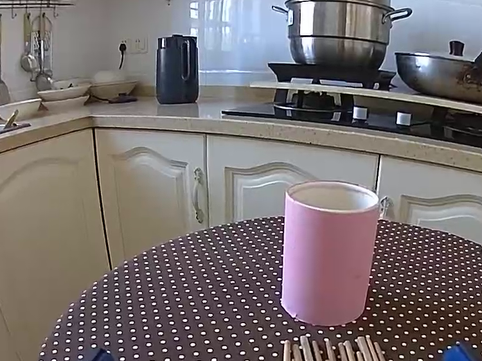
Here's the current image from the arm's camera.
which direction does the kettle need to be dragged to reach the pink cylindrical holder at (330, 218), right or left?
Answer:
Right.
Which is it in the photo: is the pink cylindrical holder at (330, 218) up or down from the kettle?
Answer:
Down.
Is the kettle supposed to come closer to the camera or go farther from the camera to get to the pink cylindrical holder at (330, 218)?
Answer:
Closer.
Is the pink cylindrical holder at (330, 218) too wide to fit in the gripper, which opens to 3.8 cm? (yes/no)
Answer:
Yes.
